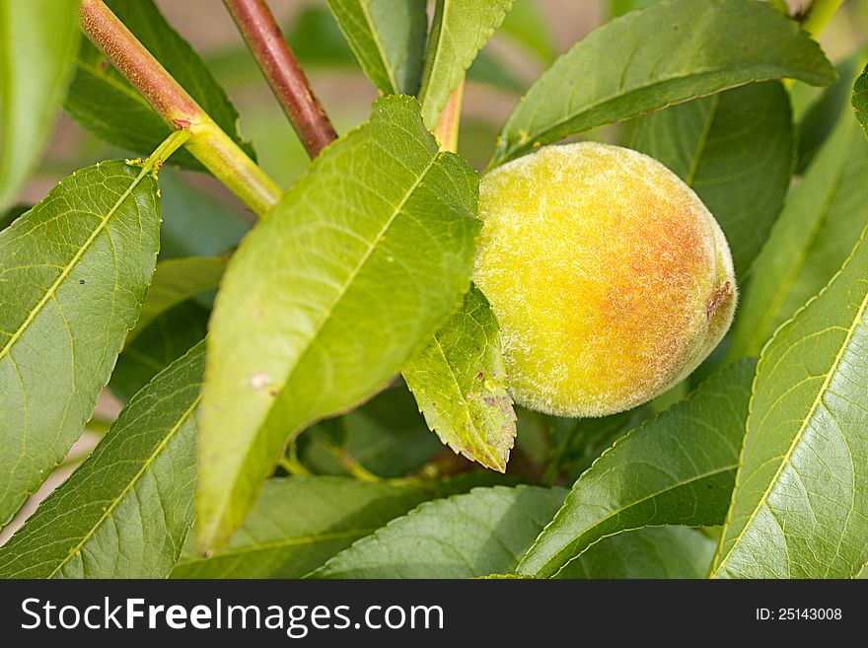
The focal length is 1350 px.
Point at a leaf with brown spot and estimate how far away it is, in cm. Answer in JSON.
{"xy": [467, 385], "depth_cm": 30.8}
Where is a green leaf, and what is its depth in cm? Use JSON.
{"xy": [331, 297], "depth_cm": 26.3}
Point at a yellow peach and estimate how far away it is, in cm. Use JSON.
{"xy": [601, 276], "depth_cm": 31.4}
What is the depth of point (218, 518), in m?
0.247
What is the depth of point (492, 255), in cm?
32.0
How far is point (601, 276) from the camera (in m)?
0.314
